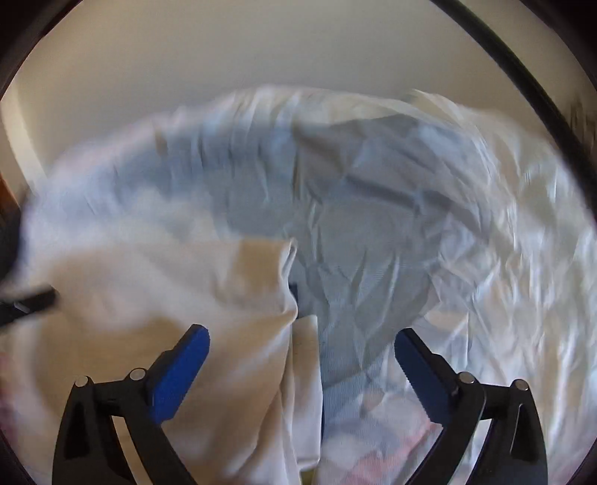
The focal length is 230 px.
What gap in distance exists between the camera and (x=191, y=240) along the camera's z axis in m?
0.196

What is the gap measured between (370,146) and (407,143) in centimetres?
3.8

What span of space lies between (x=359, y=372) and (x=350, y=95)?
0.271 m

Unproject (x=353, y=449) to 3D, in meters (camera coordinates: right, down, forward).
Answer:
(0.033, 0.118, 0.104)

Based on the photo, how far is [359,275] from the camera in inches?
6.67

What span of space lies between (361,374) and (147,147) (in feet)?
1.017

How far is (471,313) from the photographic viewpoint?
5.53 inches

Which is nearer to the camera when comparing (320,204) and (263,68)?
(320,204)

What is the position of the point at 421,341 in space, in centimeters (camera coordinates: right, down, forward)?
(5.4, 3.7, 8.8)

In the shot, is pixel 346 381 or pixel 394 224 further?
pixel 394 224

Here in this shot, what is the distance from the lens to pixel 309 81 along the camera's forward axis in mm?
471

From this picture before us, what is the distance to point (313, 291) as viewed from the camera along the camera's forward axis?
168 mm

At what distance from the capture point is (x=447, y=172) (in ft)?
0.558

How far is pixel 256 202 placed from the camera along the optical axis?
203 mm

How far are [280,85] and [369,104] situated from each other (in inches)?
16.88

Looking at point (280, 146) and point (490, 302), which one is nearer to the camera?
point (490, 302)

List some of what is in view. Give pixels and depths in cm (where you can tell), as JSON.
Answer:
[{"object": "grey-blue sheet", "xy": [373, 224], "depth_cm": 18.1}, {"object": "garment", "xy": [168, 299]}]

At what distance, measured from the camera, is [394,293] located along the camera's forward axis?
6.29 inches
